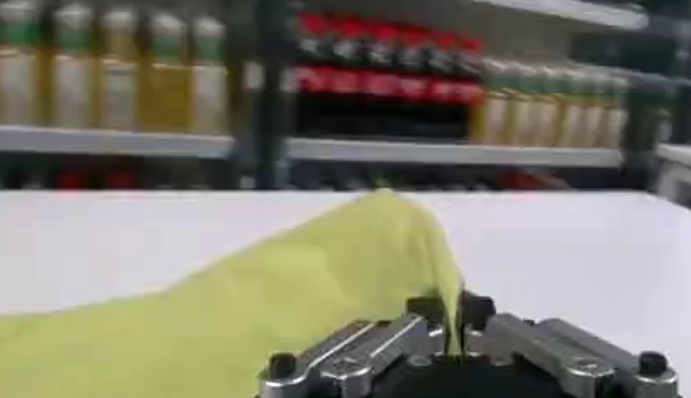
How distant is the point at x=378, y=43 from the point at x=663, y=322?
(A) 26.6 cm
(B) 15.0 cm
(C) 47.3 cm
(D) 84.1 cm
Answer: (D)
camera to the point at x=525, y=254 distance pls
(A) 17.3 cm
(B) 51.6 cm
(C) 10.0 cm
(D) 29.9 cm
Answer: (B)
Could you check which is nearer to the camera, the point at x=600, y=161 or the point at x=663, y=322?
(A) the point at x=663, y=322
(B) the point at x=600, y=161
Answer: (A)
how much deeper in the frame is the point at x=187, y=183 than the point at x=273, y=132
(A) 21.8 cm
(B) 12.6 cm
Answer: (A)
From where this photo was taken, how far away is the point at x=678, y=283?
(A) 33.0 cm
(B) 22.2 cm
(C) 49.0 cm
Answer: (C)
What's the camera depth reading for the point at x=378, y=43?
(A) 47.1 cm
(B) 72.7 cm
(C) 112.4 cm
Answer: (C)
